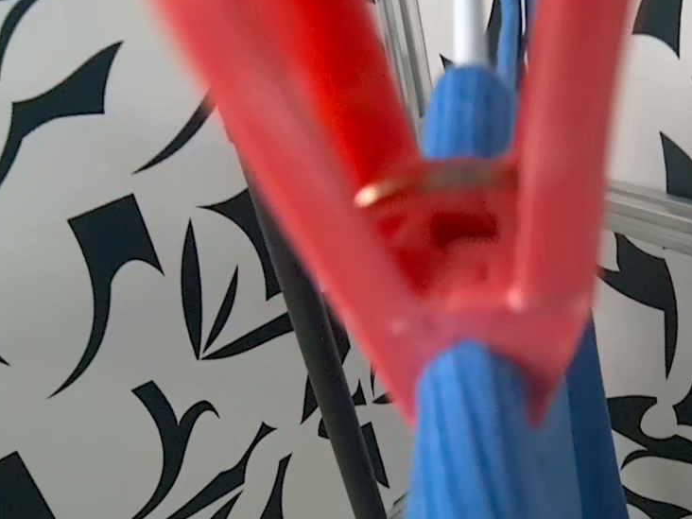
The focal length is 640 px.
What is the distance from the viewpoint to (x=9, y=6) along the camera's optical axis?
0.55 meters

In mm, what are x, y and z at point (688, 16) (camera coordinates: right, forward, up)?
(237, 395, 158)

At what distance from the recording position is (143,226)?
643mm

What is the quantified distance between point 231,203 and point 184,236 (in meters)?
0.05

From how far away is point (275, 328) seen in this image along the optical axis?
0.74 meters

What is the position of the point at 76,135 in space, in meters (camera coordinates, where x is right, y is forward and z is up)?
(-0.217, 0.596, 0.099)

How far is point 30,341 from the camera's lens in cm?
63.1

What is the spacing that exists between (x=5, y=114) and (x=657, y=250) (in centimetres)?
54.0

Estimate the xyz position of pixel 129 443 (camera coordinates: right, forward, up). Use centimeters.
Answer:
(-20.1, 70.0, -16.7)

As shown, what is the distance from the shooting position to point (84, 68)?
0.58 m

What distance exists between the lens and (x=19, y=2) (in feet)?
1.81

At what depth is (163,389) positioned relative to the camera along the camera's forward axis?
2.297 ft

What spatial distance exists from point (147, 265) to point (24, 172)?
124 millimetres

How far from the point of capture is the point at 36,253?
61.1cm

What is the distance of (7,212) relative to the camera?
0.59 metres
